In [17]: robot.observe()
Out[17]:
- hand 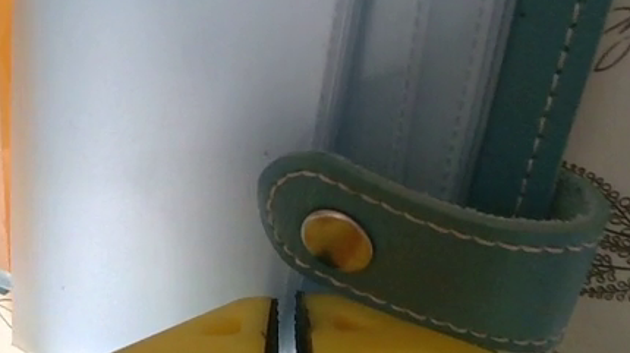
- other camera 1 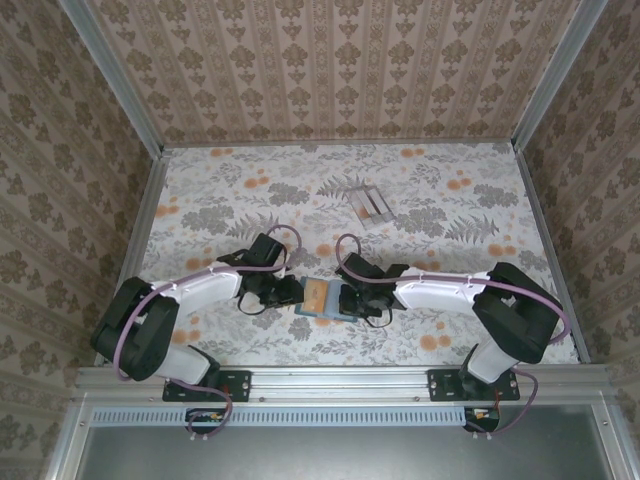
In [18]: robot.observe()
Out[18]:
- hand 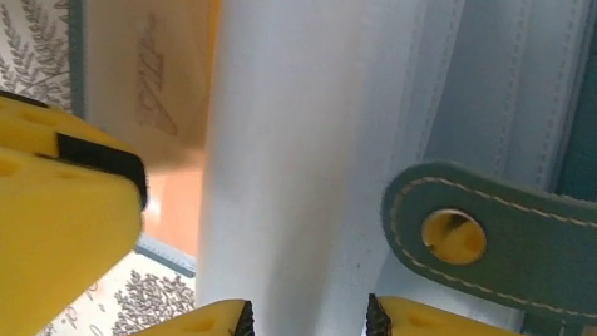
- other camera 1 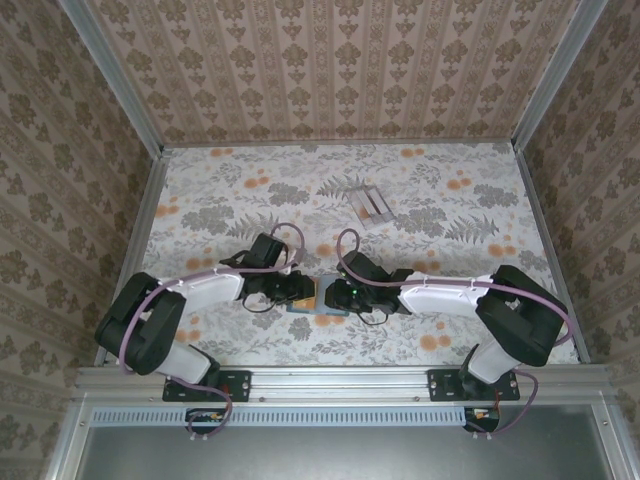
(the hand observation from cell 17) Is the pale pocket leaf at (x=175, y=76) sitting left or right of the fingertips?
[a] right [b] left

b

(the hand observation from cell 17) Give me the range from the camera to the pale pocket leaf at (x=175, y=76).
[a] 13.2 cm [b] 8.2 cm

b

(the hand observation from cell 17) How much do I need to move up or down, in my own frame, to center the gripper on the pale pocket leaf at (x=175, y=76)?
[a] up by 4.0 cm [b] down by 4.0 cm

a

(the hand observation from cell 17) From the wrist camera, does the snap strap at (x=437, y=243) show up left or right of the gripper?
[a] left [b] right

b

